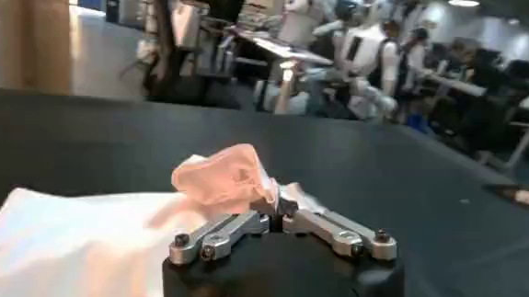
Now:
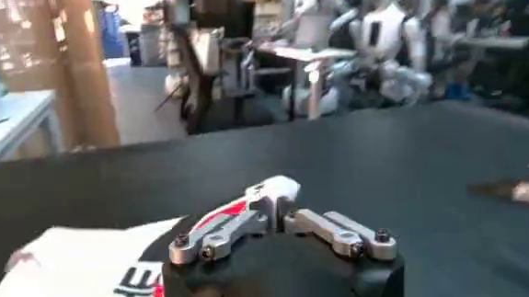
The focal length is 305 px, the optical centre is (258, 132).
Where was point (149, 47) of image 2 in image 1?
[128, 5]
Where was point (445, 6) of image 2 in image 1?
[423, 41]
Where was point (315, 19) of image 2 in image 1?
[301, 20]
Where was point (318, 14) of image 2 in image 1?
[306, 15]
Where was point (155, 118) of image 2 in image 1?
[116, 79]
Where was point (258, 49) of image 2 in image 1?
[239, 35]
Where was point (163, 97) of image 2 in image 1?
[131, 61]
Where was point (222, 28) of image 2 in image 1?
[206, 5]
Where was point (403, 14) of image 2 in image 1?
[384, 36]
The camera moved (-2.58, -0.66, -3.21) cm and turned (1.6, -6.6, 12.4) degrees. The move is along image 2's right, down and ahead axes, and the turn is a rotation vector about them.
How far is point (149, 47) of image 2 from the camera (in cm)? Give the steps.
Match in image 1: (128, 5)
Lens distortion: small
With the camera's turn undone = (128, 5) rotated by (-1.6, 6.6, -12.4) degrees = (147, 46)
Shift in x = 147 - 149 = -2 px, too small to triangulate
Depth by eye ≈ 556.1 cm
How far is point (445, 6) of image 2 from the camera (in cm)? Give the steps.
Match in image 1: (423, 41)
Lens distortion: small
With the camera's turn undone = (423, 41) rotated by (-1.6, 6.6, -12.4) degrees = (445, 5)
Shift in y = 5 - 6 = -1 px, too small to triangulate
Depth by eye ≈ 329.5 cm
